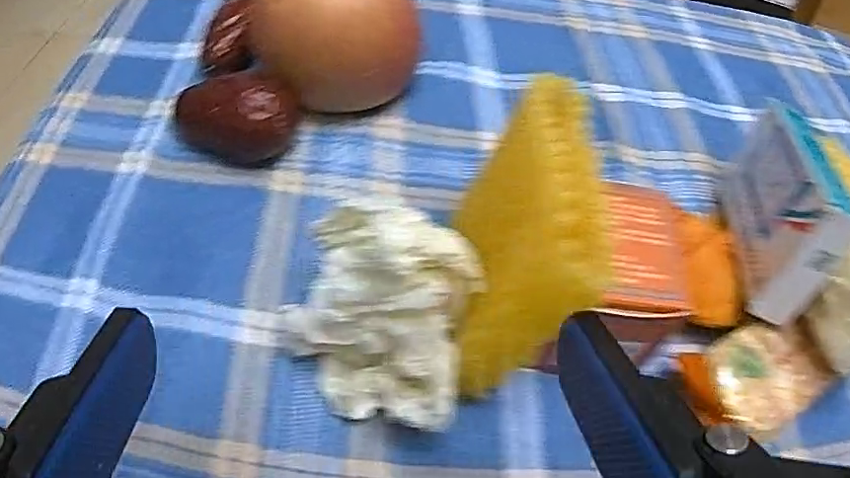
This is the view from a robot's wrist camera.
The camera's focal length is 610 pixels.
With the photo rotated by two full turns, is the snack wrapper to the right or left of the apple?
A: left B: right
B

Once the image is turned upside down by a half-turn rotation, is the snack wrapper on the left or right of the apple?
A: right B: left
B

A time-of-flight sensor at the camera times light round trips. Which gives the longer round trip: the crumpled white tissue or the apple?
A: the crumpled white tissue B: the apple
B

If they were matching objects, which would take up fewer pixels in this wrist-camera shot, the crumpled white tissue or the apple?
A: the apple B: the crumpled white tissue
A

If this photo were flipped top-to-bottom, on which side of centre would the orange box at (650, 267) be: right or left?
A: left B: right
B

